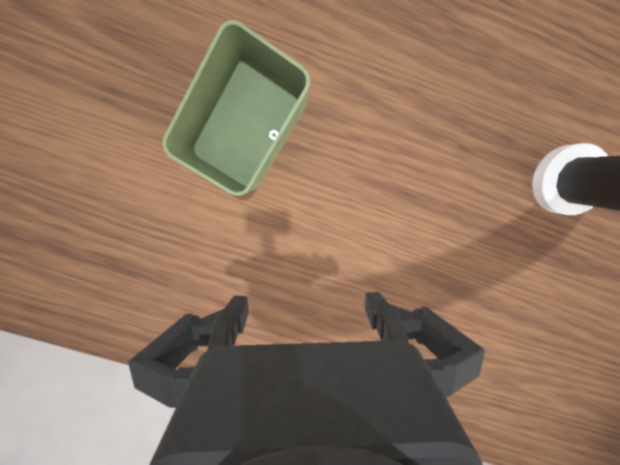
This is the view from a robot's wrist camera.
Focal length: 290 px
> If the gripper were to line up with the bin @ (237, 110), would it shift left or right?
left
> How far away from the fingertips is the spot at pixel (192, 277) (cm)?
approx. 29.7 cm
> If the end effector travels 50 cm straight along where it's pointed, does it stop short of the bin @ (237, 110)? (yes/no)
no
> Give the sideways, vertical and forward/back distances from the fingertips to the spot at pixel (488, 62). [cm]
22.8 cm to the right; 17.2 cm up; 25.9 cm forward
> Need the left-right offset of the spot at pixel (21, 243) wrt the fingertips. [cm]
37.2 cm to the left
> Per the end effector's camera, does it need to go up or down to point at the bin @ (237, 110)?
up
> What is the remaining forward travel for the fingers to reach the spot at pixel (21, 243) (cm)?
approx. 23.7 cm
